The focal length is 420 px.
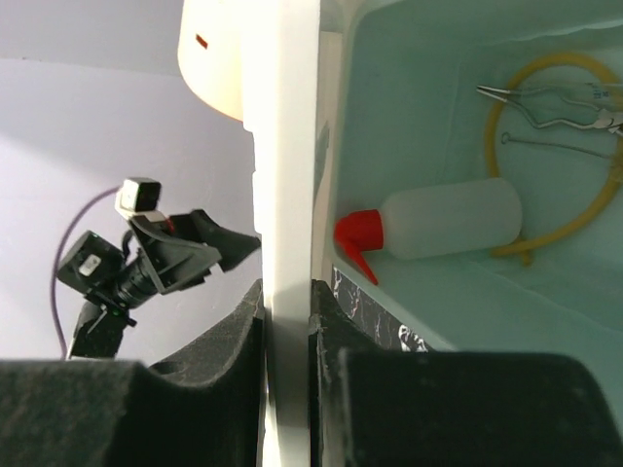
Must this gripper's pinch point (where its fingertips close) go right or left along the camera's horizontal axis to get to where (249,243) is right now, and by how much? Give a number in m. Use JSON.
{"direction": "left", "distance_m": 0.076}

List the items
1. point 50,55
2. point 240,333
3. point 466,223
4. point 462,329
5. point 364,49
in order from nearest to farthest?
point 240,333 < point 462,329 < point 364,49 < point 466,223 < point 50,55

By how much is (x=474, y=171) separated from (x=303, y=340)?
35.0 centimetres

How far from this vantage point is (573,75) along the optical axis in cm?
30.9

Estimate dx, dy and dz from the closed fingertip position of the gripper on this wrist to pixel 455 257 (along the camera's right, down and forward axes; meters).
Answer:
(0.133, 0.002, 0.222)

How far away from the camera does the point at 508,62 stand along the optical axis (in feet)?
1.201

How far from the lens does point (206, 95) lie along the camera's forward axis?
43.9 cm

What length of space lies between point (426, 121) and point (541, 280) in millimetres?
169

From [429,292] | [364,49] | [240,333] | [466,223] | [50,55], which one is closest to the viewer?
[240,333]

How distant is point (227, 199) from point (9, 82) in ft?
1.704

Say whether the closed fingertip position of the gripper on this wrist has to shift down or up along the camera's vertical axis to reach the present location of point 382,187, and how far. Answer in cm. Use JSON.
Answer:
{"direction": "up", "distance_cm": 6.1}

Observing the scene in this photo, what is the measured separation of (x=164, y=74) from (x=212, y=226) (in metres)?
0.602

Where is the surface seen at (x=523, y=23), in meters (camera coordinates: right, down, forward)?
(0.161, -0.159, 0.318)

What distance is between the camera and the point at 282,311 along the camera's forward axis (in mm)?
103

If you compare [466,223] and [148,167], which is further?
[148,167]

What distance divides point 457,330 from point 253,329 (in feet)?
0.624

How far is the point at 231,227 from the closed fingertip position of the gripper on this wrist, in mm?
940

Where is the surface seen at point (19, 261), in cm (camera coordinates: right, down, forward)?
(-62.4, 5.9, 89.7)

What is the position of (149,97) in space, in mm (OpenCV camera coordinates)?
(-382, -320, 996)

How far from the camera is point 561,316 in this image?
0.898 ft

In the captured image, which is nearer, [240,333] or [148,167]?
[240,333]

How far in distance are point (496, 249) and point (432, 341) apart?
0.163 meters

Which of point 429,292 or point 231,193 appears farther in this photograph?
point 231,193

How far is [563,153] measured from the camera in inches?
12.57

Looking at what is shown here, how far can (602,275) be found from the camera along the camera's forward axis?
0.969 ft

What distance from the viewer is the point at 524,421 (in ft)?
0.100

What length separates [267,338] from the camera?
0.341 ft
